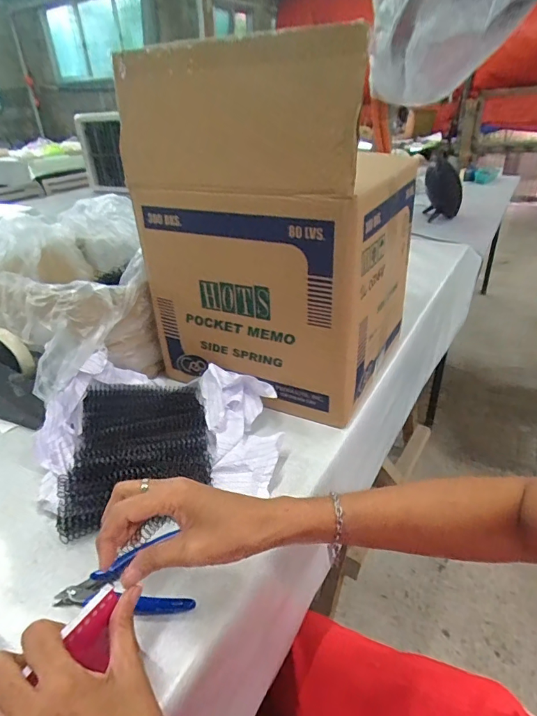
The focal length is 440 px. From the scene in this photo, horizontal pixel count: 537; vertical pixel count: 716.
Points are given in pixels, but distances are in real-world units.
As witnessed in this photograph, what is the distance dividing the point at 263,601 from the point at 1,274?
53.6 cm

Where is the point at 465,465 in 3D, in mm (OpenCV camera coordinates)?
(683, 373, 1516)

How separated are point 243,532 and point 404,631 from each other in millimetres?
991

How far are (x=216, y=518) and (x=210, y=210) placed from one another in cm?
33.7

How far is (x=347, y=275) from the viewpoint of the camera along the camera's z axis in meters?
0.464

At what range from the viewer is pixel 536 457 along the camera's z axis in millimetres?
1479

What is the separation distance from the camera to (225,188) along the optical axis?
0.480 meters

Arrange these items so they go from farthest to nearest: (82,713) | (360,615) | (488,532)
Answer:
(360,615) → (488,532) → (82,713)

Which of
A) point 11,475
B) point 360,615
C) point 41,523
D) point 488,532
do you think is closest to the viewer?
point 488,532

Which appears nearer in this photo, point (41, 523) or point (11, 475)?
point (41, 523)

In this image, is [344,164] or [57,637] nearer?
[57,637]

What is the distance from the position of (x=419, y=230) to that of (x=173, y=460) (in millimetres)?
1275

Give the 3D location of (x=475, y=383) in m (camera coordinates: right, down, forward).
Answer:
(0.874, 0.109, 1.842)

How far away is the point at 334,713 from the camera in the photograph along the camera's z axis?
473 mm

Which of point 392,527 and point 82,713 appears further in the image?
point 392,527

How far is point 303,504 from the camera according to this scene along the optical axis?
0.361m

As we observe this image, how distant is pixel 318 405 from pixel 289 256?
7.83 inches

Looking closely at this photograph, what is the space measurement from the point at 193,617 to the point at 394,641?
92.7 centimetres

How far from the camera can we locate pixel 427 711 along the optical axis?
0.432 m

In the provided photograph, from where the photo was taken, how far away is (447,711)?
423 mm

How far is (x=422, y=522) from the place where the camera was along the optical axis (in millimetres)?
360

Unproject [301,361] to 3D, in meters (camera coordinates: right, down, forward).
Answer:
(0.041, 0.004, 0.542)

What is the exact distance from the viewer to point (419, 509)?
0.364m
